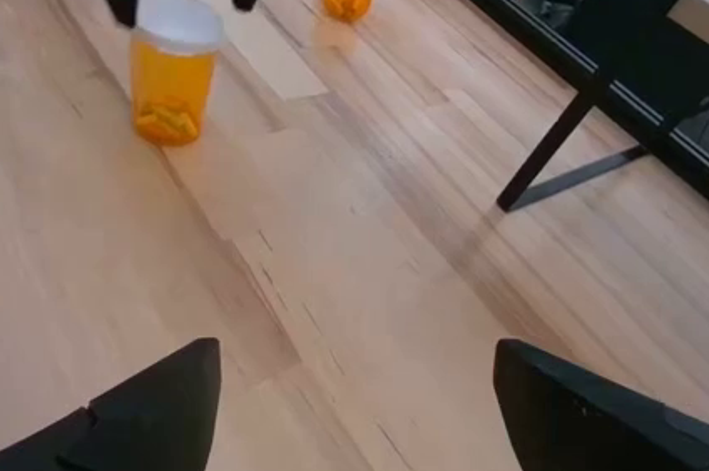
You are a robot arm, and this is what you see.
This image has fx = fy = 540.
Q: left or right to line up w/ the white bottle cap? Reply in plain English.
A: Relative to the gripper, the white bottle cap is on the left.
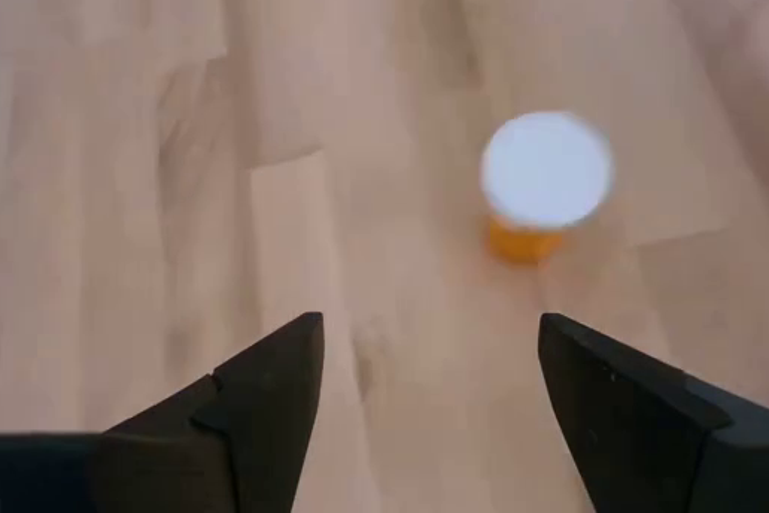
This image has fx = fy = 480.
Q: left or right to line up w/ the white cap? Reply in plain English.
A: Relative to the gripper, the white cap is on the right.
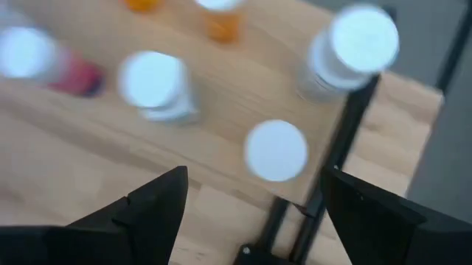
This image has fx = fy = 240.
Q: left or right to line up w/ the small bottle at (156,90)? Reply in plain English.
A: Relative to the gripper, the small bottle at (156,90) is on the left.
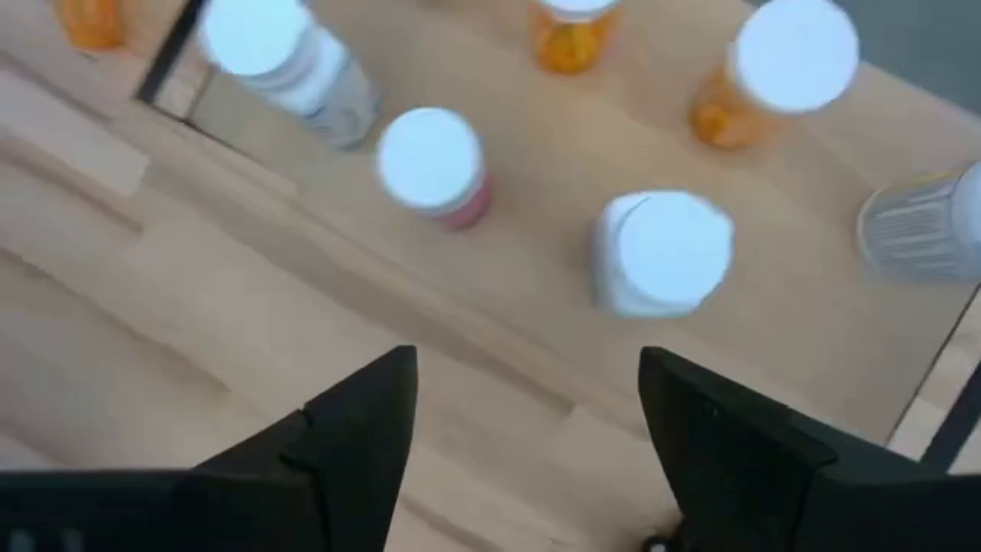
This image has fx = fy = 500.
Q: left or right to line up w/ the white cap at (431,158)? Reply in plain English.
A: Relative to the gripper, the white cap at (431,158) is on the left.
